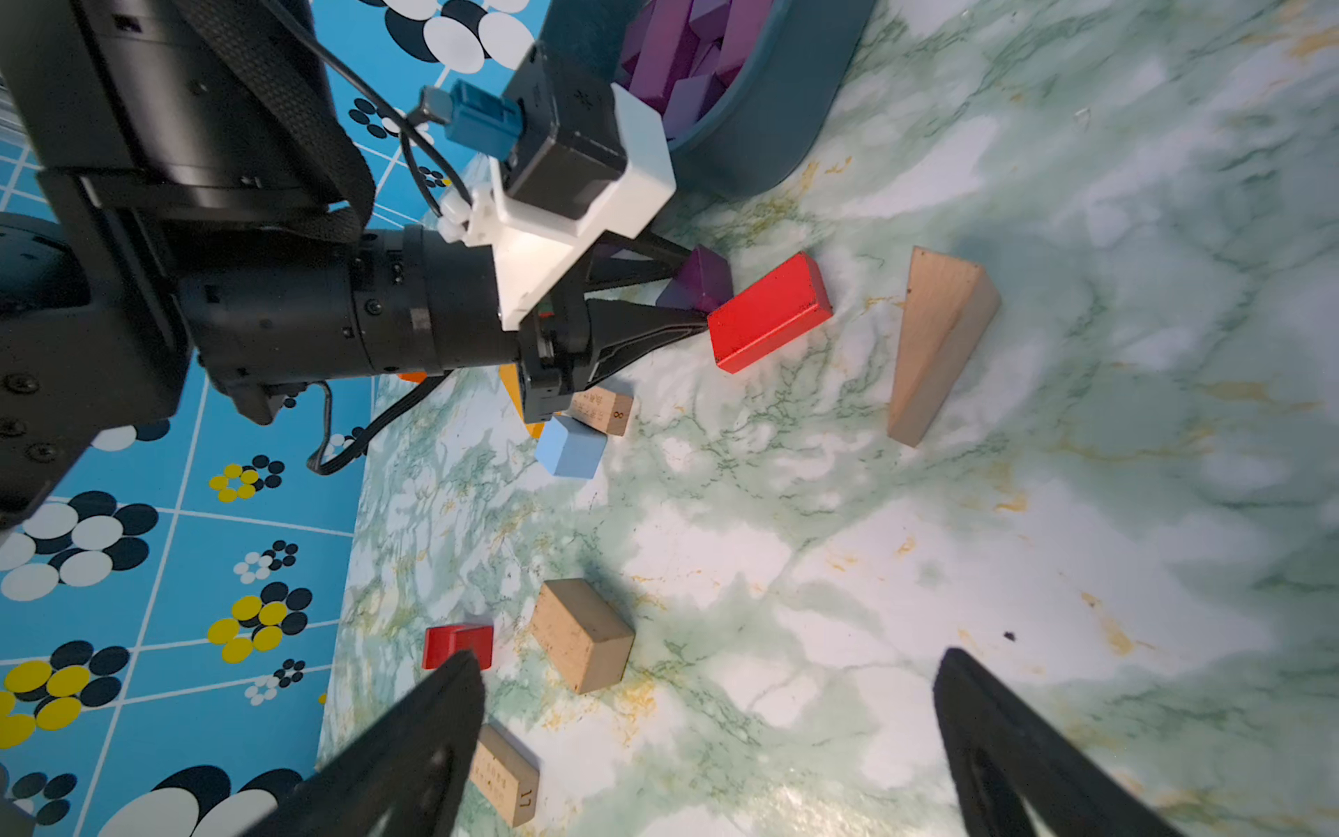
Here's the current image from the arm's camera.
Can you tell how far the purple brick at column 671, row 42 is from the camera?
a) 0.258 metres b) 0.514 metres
a
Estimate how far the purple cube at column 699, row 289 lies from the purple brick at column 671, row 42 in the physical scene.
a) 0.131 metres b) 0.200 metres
a
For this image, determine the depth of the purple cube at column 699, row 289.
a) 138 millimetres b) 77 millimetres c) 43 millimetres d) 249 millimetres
d
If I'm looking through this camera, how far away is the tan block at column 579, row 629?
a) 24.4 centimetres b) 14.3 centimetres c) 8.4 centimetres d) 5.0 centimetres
a
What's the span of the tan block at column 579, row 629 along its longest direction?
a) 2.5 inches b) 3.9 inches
a
